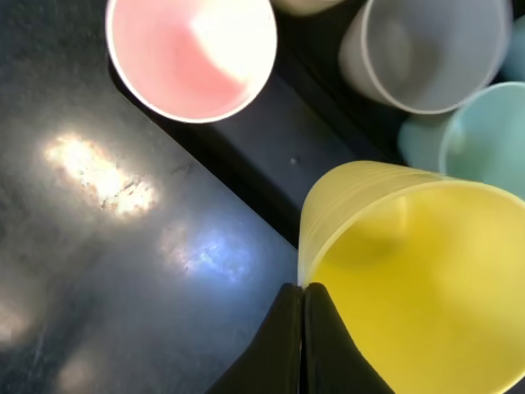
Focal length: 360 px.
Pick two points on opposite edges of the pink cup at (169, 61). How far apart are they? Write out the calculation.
Real size ≈ 7.1 cm
Opposite edges: (113, 61), (272, 61)
Size in the image = 272 − 113 = 159 px
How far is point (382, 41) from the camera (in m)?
0.27
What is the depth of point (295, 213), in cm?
28.2
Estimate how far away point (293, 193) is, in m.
0.28
